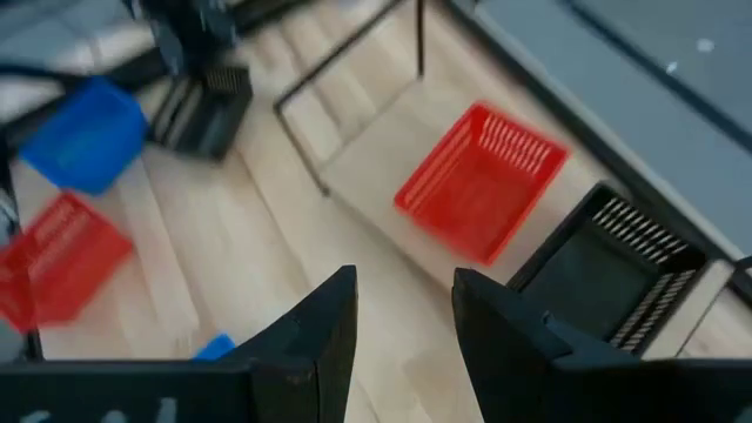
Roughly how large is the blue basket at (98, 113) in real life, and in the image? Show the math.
Actual size ≈ 16.1 cm
Opposite edges: (53, 181), (130, 95)
Size in pixels = √((130 − 53)² + (181 − 95)²) = 115 px
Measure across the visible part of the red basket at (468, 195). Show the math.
Actual size ≈ 12.3 cm
Opposite edges: (436, 146), (528, 212)
Size in pixels = √((528 − 436)² + (212 − 146)²) = 113 px
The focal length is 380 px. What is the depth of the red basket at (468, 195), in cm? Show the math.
Depth = focal length × actual size ÷ size in pixels = 380 × 12.3 ÷ 113 = 41.4 cm
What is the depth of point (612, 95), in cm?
54.2
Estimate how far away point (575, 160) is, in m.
0.488
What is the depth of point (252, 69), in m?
0.638
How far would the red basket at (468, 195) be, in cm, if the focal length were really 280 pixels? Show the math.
Depth = focal length × actual size ÷ size in pixels = 280 × 12.3 ÷ 113 = 30.5 cm
